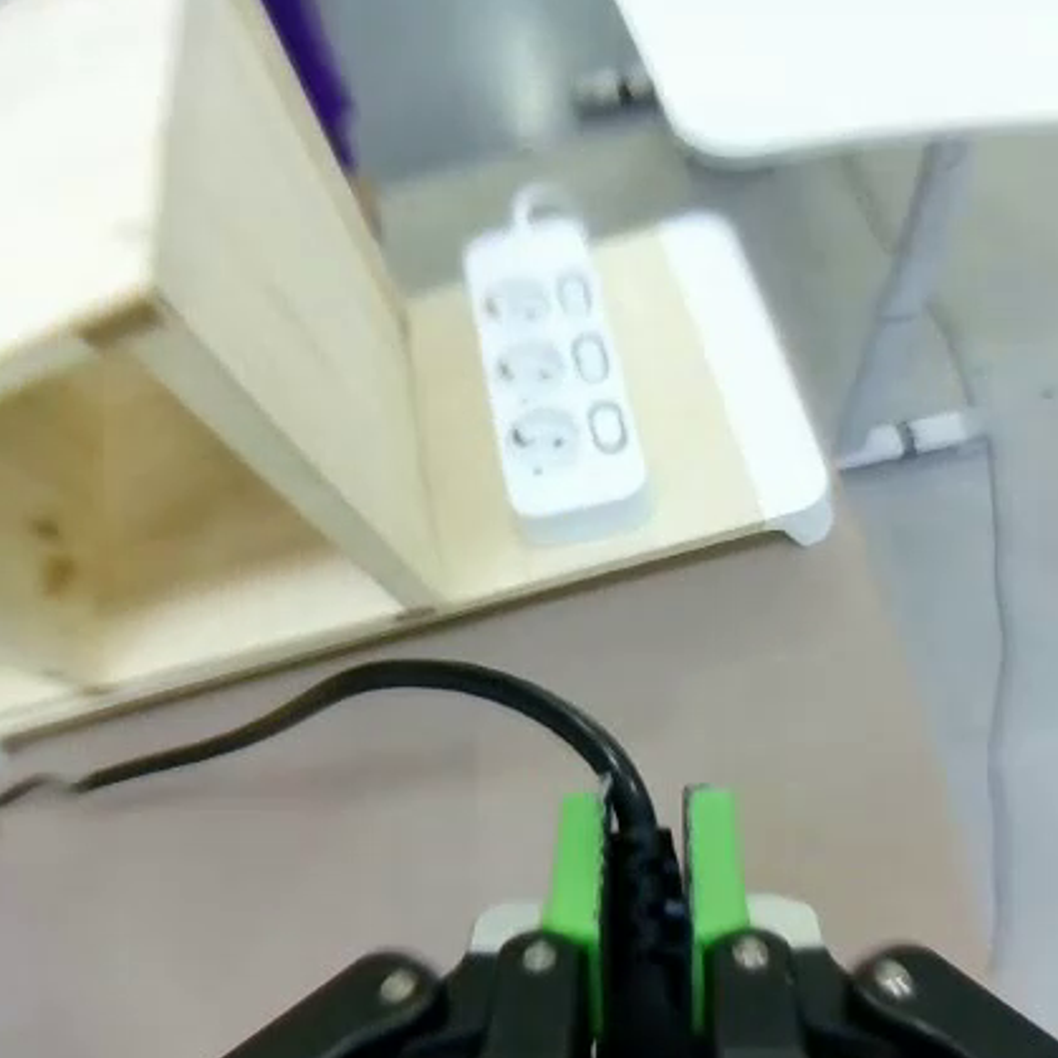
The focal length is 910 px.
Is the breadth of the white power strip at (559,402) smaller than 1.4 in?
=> No.
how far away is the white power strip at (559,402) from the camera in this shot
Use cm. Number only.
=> 44.4
